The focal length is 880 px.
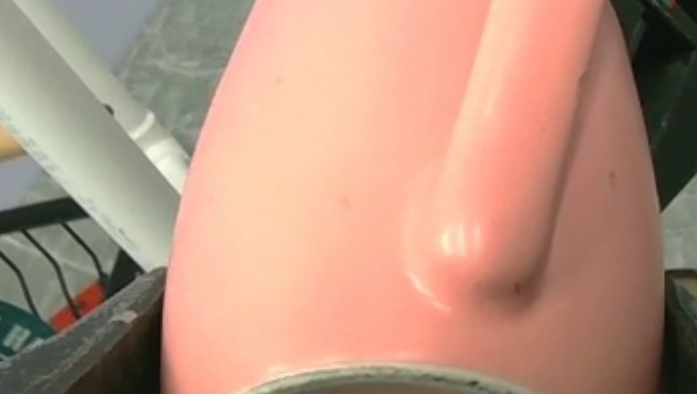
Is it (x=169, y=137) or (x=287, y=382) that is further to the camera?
(x=169, y=137)

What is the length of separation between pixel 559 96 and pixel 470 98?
1.0 centimetres

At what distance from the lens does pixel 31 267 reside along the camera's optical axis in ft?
2.40

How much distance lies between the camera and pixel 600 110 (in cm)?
11.6

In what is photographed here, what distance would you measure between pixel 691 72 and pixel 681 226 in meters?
0.28

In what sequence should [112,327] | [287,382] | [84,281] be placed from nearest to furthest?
[287,382]
[112,327]
[84,281]

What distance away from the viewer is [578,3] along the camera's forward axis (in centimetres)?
10.1

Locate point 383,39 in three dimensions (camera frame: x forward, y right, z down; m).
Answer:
(0.118, 0.005, -0.021)

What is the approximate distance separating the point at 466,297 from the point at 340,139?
27 mm

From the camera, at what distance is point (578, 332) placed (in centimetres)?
9.9

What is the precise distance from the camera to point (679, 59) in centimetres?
20.3

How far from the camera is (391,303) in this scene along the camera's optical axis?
0.316ft

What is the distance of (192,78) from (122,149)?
1.793ft

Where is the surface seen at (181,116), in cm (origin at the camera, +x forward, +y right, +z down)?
(77.7, -13.9, -6.9)

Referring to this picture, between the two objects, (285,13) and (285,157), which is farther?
(285,13)

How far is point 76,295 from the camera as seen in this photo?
660 millimetres

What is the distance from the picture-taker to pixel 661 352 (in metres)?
0.12

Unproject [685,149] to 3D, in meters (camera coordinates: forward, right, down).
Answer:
(0.202, 0.081, -0.011)

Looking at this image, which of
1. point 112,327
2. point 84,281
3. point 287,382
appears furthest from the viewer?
point 84,281

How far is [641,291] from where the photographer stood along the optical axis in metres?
0.11

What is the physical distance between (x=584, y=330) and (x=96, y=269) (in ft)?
2.04
